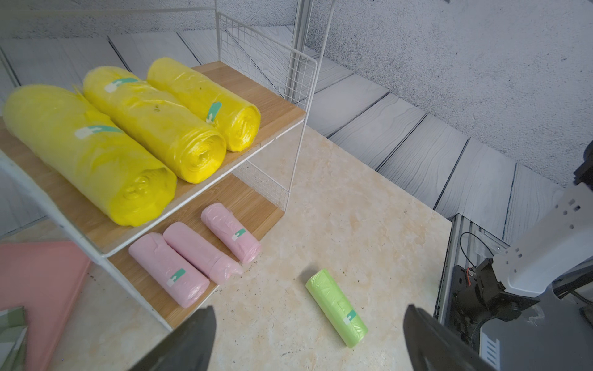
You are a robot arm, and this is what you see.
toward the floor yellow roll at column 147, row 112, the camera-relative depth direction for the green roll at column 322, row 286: closer
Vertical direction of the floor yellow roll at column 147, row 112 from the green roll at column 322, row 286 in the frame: up
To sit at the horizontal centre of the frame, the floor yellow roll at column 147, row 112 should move right.
